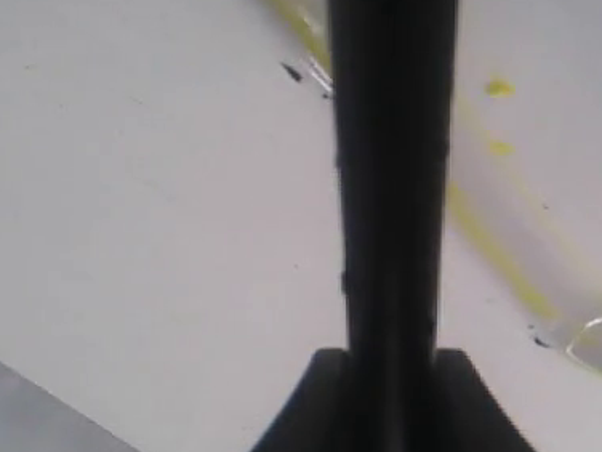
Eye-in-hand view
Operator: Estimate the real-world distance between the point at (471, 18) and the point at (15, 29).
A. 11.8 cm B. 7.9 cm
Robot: A
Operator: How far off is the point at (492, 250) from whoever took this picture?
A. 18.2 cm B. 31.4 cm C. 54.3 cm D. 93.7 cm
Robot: A
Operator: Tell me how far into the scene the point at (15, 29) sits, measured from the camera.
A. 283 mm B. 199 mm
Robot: B
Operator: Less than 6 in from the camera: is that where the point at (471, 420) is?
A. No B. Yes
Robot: B
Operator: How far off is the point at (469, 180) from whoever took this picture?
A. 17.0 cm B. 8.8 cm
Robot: A
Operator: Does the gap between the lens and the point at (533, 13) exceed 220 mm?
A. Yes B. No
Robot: B
